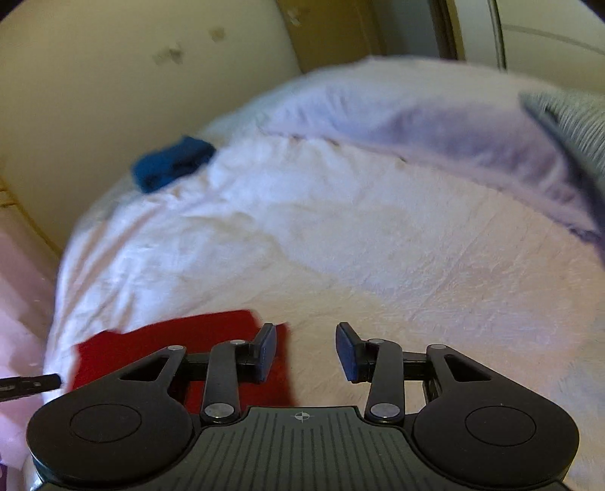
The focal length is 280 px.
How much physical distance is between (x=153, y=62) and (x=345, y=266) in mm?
1750

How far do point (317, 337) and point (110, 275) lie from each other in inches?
15.36

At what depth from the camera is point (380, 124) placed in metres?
0.470

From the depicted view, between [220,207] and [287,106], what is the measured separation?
15.39 inches

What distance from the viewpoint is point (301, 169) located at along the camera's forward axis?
0.498m

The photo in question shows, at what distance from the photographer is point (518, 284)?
0.218 meters

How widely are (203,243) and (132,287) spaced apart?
0.451ft

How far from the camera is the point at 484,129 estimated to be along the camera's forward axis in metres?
0.326

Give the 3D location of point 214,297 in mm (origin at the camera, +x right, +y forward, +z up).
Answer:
(-101, 340, -46)

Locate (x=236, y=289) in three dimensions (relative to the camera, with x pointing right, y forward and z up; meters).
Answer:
(-0.073, 0.340, -0.036)

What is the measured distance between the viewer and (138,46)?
1.120 meters

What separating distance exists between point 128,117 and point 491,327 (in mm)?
1831

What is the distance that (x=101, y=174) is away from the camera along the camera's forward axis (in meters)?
1.371

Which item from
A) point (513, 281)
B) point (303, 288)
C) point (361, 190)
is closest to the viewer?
point (513, 281)

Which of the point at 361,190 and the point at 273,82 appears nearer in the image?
the point at 361,190

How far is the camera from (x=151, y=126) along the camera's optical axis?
1.474 m

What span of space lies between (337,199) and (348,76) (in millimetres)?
376

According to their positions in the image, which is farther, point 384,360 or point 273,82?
point 273,82

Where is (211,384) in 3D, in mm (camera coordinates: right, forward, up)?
(-23, 69, -33)

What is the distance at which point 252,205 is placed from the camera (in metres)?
0.473

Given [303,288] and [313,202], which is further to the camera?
[313,202]

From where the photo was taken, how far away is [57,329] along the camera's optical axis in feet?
1.208

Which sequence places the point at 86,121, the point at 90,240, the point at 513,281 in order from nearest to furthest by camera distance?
1. the point at 513,281
2. the point at 90,240
3. the point at 86,121
